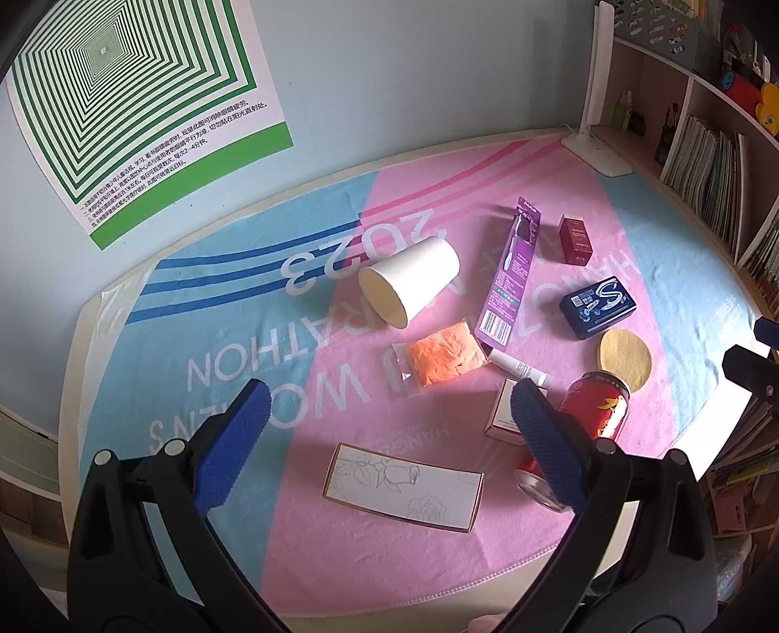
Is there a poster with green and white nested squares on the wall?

Yes, a poster with green and white nested squares is on the wall.

Grasp planning: width of the tipped white paper cup at pixel (409, 279)? Give it in inches. Format: JSON

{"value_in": 2.3}

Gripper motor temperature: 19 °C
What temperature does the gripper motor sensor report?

19 °C

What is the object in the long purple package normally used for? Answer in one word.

Brushing

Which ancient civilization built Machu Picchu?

The Inca

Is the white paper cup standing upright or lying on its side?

Lying on its side

